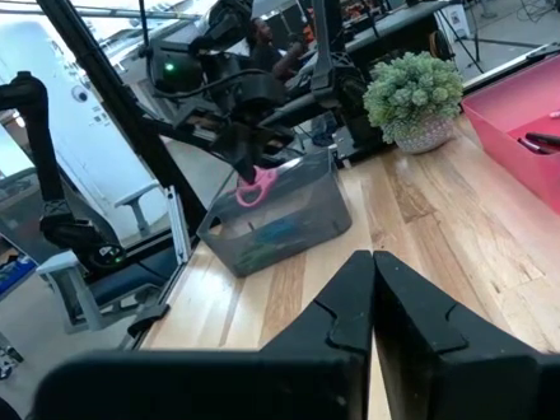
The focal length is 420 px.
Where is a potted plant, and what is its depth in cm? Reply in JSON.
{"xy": [414, 93], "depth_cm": 56.5}
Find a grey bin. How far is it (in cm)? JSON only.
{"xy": [266, 232], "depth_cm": 53.3}
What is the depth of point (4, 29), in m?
3.604
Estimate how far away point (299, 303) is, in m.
0.443
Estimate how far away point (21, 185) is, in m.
1.788
